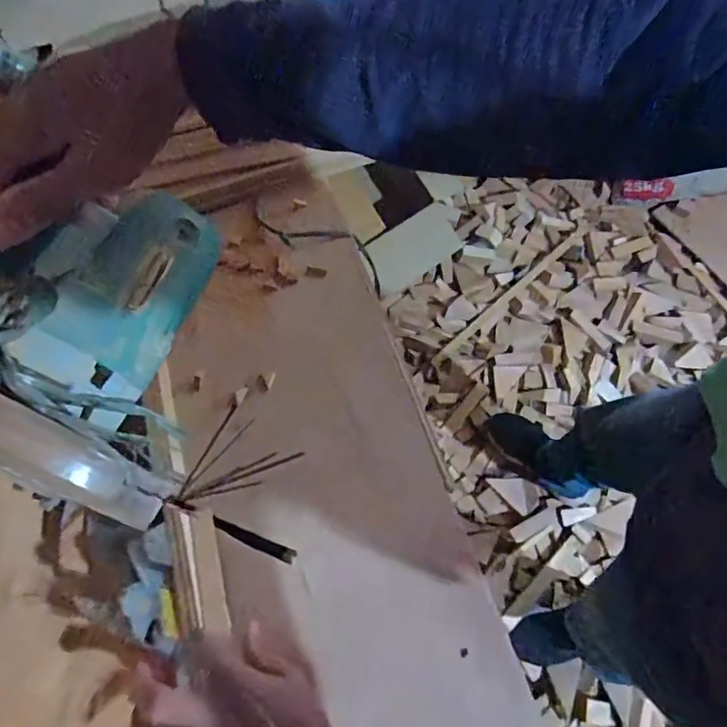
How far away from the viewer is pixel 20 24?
822mm

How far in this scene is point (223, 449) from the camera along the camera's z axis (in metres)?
0.679

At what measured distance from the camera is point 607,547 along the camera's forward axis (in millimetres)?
1355

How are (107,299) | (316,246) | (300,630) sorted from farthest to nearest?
(316,246) → (300,630) → (107,299)

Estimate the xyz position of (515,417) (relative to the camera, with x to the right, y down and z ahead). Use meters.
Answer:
(0.399, 0.132, 1.467)

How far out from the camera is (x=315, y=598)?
62.7 centimetres

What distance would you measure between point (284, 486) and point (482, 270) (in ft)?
3.479

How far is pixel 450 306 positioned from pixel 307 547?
39.48 inches

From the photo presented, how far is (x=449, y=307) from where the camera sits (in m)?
1.529

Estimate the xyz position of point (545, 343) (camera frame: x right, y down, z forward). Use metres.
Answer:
(0.501, -0.061, 1.510)

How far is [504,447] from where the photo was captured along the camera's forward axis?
144.7 cm

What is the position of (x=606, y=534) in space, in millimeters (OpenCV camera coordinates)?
(583, 400, 1362)

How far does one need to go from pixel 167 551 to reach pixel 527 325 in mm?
1169

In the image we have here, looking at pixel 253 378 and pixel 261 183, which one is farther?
pixel 261 183

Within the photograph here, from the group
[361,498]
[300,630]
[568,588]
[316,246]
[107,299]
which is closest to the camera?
[107,299]

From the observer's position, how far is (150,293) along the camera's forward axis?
45.5cm

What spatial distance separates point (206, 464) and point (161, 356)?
24.1cm

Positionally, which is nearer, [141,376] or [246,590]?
[141,376]

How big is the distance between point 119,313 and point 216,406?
0.273 meters

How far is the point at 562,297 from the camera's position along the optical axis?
1515 mm

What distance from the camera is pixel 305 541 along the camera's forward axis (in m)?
0.647

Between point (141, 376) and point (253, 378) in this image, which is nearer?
point (141, 376)

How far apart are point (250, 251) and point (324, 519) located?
0.376 metres
